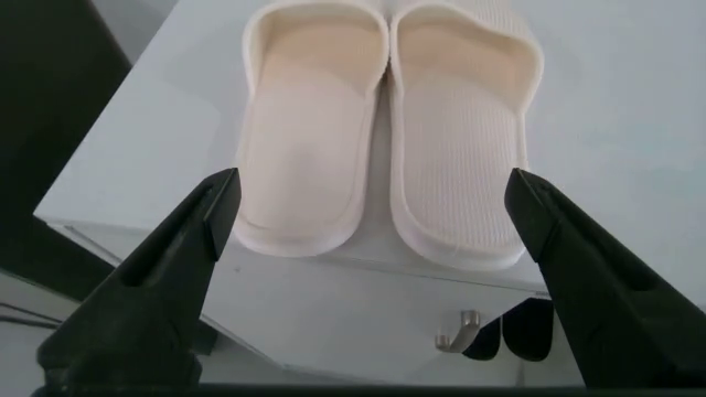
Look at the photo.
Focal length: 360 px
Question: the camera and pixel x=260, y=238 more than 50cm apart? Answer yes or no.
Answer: no

